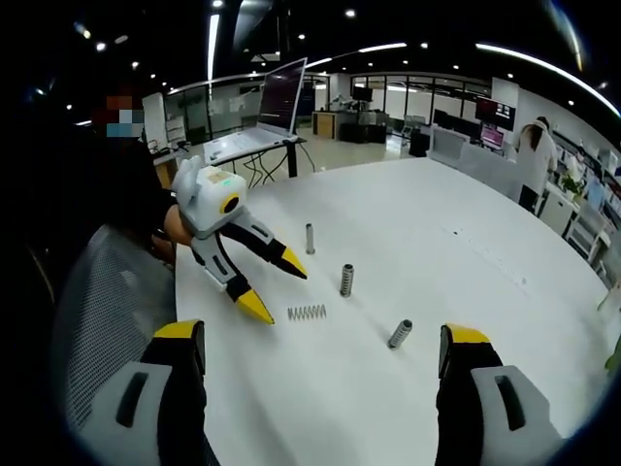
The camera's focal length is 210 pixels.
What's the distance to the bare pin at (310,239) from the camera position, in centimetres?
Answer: 35.2 centimetres.
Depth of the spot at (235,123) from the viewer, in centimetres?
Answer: 499.7 centimetres.
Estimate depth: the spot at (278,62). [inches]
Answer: 169.9 inches.
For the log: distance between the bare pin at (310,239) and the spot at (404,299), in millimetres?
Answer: 183 millimetres.
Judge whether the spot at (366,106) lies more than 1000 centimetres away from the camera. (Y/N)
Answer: N.
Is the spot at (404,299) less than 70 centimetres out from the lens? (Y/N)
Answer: Y.
